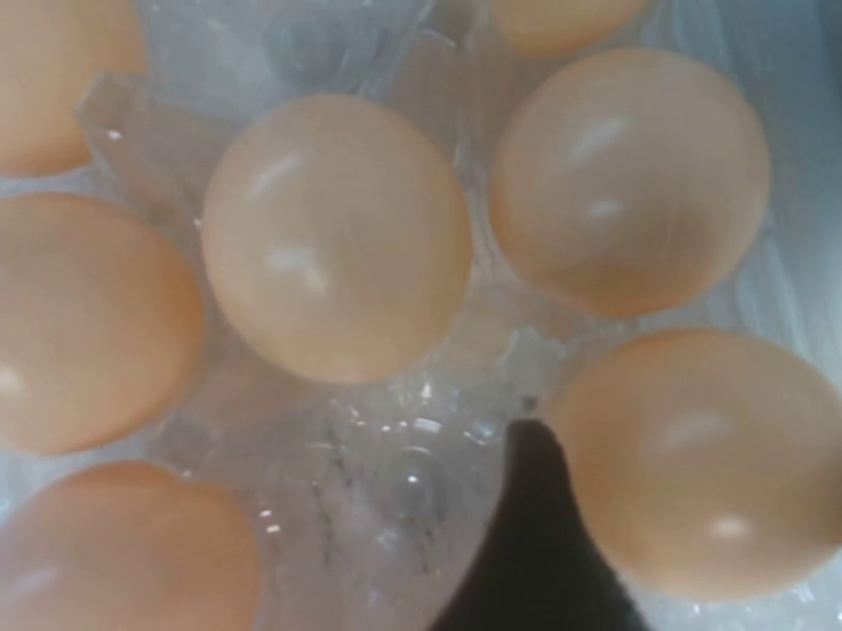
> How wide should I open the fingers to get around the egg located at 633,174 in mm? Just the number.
42
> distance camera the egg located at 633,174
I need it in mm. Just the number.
116
